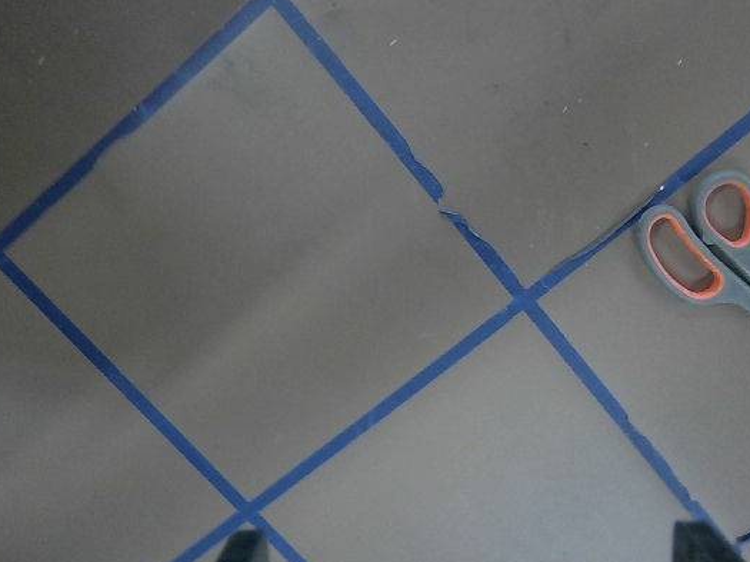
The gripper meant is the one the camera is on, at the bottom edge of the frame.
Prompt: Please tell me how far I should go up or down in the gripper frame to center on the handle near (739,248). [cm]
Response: 6.3 up

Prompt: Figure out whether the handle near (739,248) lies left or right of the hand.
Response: right

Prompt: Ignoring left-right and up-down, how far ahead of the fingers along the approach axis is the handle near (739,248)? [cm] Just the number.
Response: 25.7

